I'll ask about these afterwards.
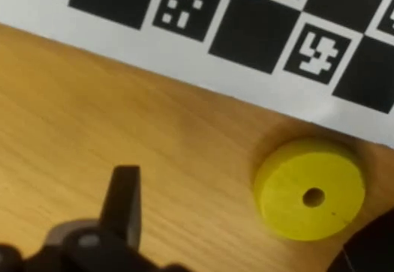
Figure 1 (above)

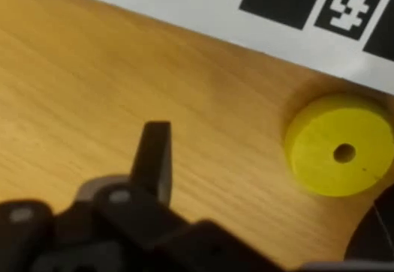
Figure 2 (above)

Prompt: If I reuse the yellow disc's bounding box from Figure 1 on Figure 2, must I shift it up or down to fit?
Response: Up

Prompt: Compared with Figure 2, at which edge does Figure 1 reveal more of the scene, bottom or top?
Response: Top

